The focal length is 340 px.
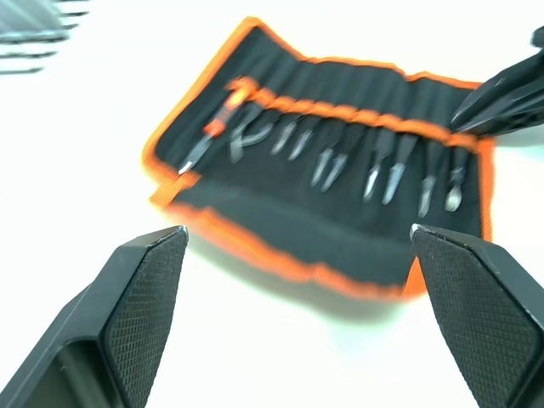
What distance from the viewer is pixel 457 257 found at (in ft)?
0.26

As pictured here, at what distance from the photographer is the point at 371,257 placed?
0.530 ft

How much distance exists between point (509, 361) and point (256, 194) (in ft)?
0.50

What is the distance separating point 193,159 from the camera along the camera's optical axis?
8.47 inches

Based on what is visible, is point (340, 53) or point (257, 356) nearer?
point (257, 356)

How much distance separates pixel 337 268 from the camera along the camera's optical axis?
6.15 inches

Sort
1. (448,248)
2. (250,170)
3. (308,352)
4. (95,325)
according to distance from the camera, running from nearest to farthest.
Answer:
1. (95,325)
2. (448,248)
3. (308,352)
4. (250,170)

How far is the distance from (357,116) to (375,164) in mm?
44

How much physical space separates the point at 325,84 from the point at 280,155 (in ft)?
0.24

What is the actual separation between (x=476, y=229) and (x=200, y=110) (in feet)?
0.61

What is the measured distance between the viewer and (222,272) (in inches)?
6.81

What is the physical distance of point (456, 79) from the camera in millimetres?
240

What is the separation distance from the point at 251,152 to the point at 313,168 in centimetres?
4.3

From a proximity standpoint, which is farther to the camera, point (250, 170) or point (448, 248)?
point (250, 170)

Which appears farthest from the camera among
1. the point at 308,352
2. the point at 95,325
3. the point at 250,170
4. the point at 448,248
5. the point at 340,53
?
the point at 340,53

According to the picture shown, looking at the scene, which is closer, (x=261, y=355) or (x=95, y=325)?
(x=95, y=325)

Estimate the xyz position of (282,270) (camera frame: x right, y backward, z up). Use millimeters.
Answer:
(5, -155, -31)

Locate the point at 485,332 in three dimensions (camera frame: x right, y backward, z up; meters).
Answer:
(0.045, -0.069, -0.027)

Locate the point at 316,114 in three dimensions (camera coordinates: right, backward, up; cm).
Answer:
(3.1, -23.2, 6.2)

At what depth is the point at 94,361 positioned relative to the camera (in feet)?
0.18

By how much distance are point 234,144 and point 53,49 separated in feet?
0.79

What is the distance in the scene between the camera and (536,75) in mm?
186

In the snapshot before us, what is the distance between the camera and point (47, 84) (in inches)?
11.92
